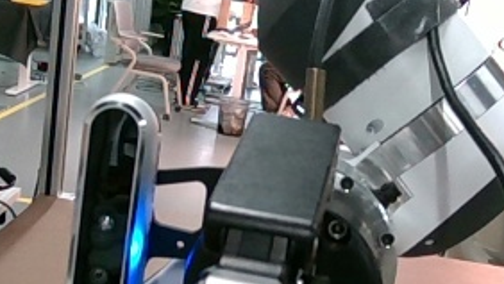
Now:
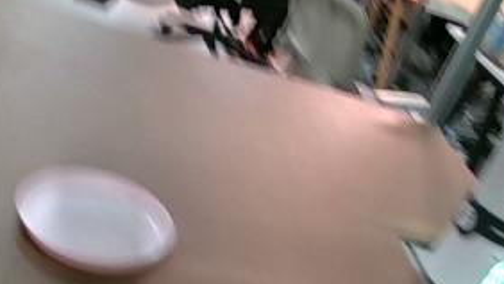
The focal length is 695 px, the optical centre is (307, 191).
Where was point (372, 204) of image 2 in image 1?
out of view
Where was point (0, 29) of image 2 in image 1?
hidden
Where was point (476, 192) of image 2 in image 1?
out of view
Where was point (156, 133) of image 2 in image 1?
out of view
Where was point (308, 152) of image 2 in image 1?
out of view
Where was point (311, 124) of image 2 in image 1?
out of view
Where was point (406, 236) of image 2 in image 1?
out of view
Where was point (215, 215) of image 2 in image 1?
out of view
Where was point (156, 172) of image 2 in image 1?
out of view
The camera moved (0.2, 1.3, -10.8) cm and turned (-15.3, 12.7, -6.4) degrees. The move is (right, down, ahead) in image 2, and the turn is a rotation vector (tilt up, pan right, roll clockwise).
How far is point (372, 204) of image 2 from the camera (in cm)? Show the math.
In image 1: out of view, so can't triangulate
Estimated depth: about 121.8 cm
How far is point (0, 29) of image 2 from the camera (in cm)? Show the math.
In image 1: hidden, so can't triangulate
Estimated depth: about 127.0 cm
